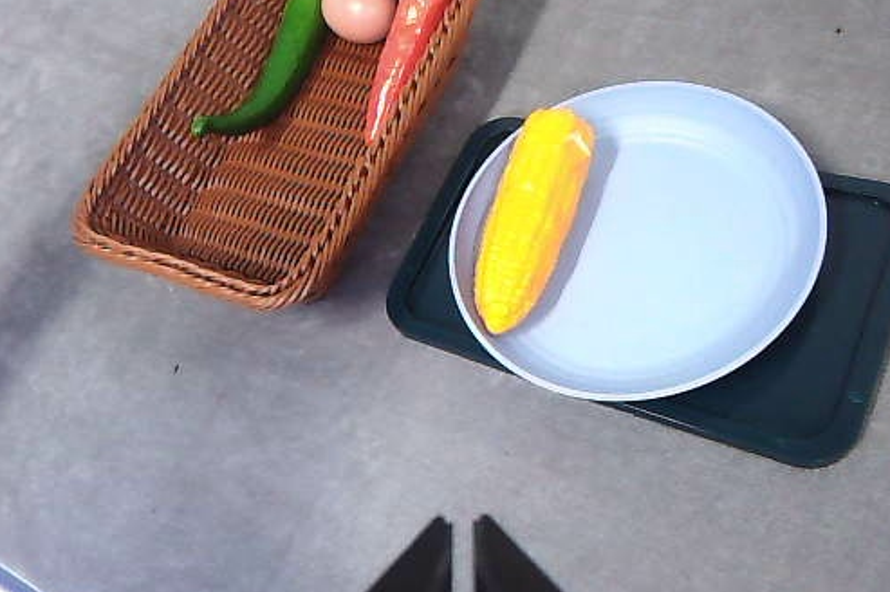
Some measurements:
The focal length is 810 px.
[request] Estimate the real-world distance between the light-blue plate seen at (x=697, y=239) and the green pepper seen at (x=273, y=67).
[reply] approximately 31.3 centimetres
[request] What's the physical length of the yellow-orange corn seen at (x=533, y=215)?
[reply] approximately 13.1 centimetres
[request] Out of the pinkish egg-like ball seen at (x=358, y=8) and the flat black tray seen at (x=849, y=376), which is closer in?
[reply] the flat black tray
[request] How much is the width of the yellow-orange corn seen at (x=533, y=215)?
[reply] approximately 4.4 centimetres
